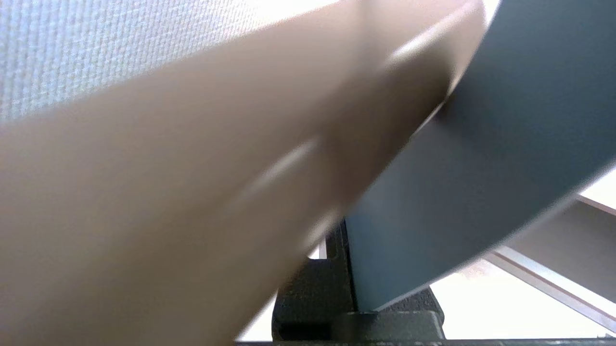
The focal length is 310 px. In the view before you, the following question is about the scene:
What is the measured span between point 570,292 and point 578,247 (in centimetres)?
20.9

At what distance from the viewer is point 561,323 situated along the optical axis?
959 millimetres

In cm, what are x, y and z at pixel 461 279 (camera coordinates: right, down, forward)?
(53.1, 34.0, 106.4)

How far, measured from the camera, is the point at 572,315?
973 mm

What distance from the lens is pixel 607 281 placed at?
1.000 meters

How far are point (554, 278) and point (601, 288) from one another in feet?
0.435

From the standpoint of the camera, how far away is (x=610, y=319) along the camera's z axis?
92.6 cm

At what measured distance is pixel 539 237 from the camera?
1.116m

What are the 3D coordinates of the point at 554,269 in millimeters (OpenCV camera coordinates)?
(826, 297, 1029)

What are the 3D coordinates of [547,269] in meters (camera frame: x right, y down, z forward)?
(0.803, 0.297, 1.028)

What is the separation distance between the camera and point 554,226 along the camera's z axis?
114.9 centimetres

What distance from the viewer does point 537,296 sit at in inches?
40.16

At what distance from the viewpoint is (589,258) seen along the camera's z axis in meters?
1.058

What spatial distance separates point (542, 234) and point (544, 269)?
159mm

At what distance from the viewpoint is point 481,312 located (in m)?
0.989
